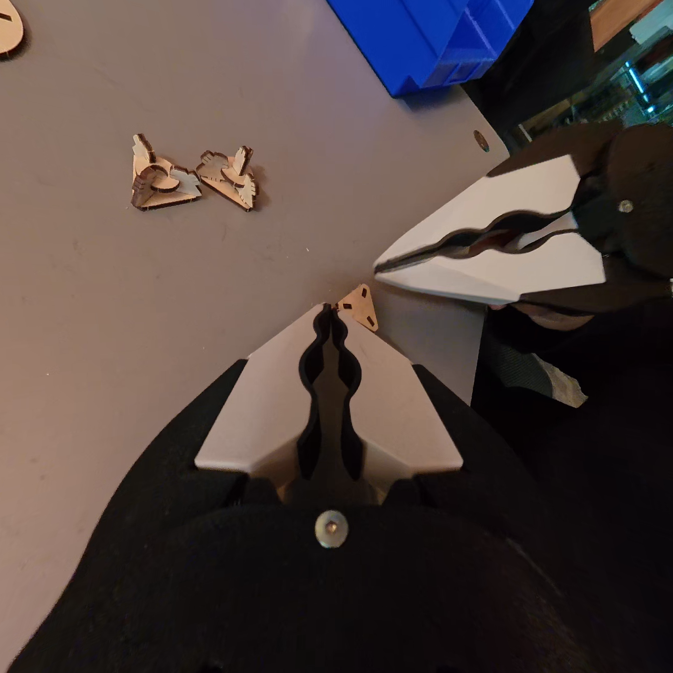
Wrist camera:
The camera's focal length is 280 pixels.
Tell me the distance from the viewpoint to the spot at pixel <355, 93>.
Approx. 26.0 cm.

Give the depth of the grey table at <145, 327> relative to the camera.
Approx. 11.9 cm.

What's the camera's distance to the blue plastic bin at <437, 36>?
Approx. 24.0 cm.

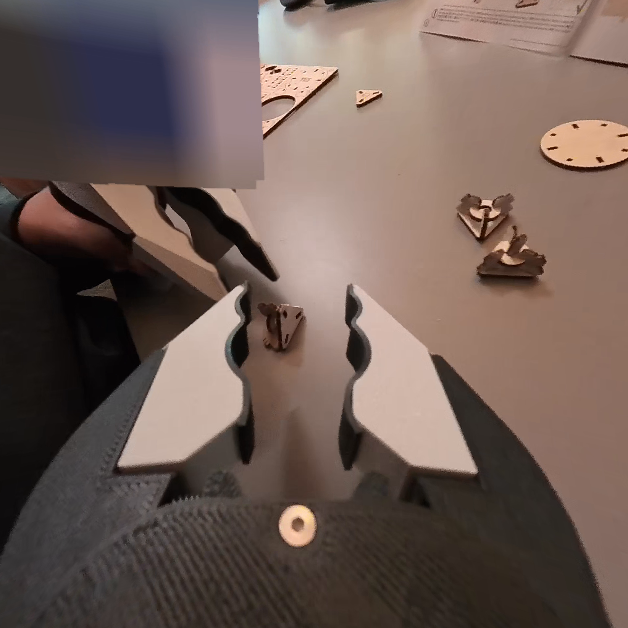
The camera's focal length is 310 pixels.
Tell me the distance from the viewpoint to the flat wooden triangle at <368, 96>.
Approx. 32.2 cm.

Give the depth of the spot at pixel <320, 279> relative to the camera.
Approx. 21.6 cm.

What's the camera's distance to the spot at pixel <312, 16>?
Approx. 49.4 cm.

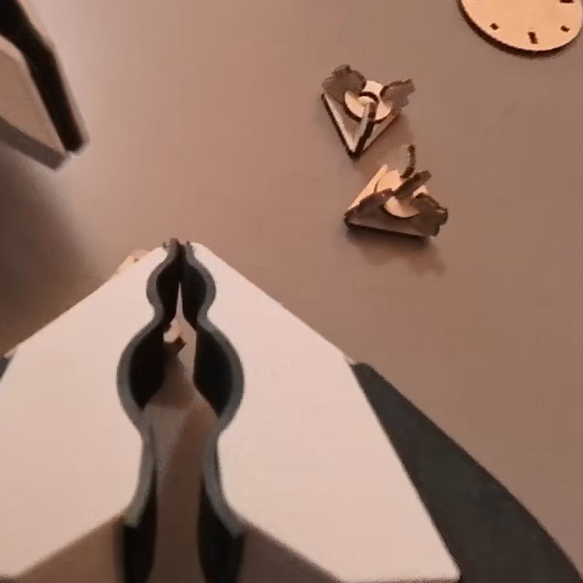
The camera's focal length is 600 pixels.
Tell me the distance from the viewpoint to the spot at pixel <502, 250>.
Approx. 22.5 cm.

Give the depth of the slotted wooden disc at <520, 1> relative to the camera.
Approx. 27.0 cm.

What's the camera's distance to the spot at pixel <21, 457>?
Approx. 7.2 cm.

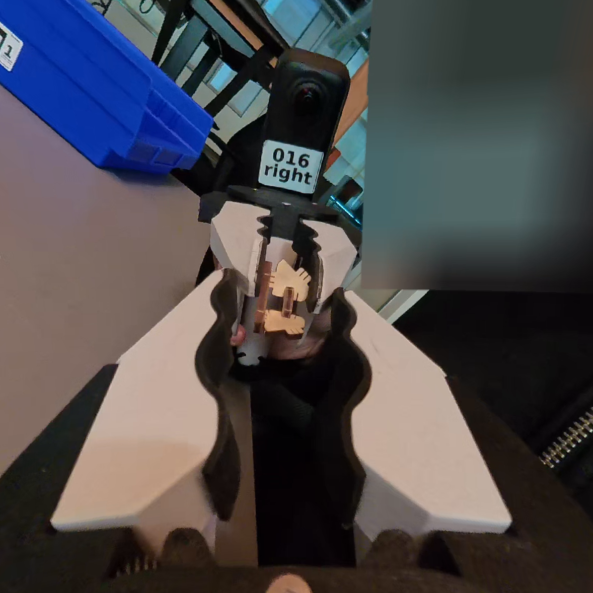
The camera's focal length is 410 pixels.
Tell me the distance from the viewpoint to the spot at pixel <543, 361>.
Approx. 20.8 cm.

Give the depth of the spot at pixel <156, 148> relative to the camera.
Approx. 45.4 cm.

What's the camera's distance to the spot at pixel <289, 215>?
Approx. 24.4 cm.

